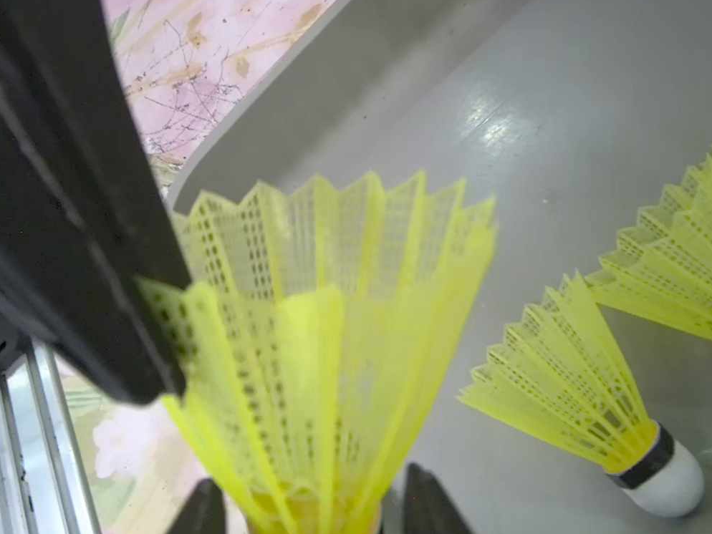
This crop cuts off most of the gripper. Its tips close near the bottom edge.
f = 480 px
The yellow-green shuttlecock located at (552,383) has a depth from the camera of 17 centimeters.
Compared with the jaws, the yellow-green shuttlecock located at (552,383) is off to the right.
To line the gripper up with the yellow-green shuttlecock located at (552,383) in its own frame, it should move 8 centimeters to the right and 3 centimeters down.
